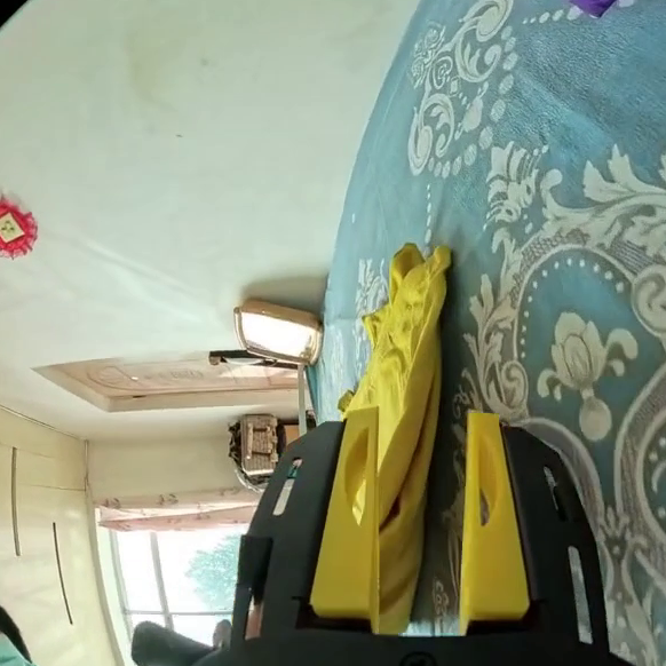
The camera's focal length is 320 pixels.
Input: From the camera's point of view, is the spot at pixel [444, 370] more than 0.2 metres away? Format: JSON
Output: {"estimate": true}
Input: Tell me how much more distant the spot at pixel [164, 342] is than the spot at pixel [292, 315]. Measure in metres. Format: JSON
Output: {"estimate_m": 0.34}
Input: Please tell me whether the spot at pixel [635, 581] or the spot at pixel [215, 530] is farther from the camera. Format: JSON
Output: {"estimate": "spot at pixel [215, 530]"}
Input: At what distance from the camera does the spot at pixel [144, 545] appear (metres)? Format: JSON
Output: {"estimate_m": 3.55}
